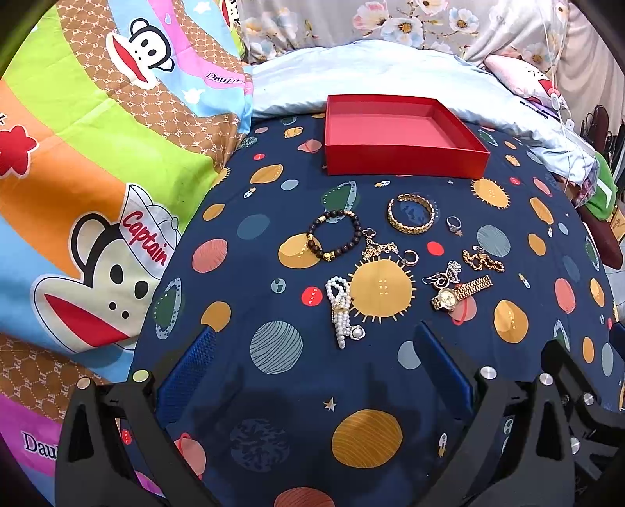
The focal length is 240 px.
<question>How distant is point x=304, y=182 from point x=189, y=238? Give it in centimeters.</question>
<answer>17.4cm</answer>
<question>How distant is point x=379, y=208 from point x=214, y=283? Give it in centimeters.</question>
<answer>20.8cm</answer>
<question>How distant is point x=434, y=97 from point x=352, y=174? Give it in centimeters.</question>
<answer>37.1cm</answer>
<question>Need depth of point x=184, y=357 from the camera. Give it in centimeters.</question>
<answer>8.0cm</answer>
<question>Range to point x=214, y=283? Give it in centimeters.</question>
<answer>24.1cm</answer>
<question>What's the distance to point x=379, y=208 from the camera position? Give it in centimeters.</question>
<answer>27.7cm</answer>
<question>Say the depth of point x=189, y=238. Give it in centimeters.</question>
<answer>28.8cm</answer>
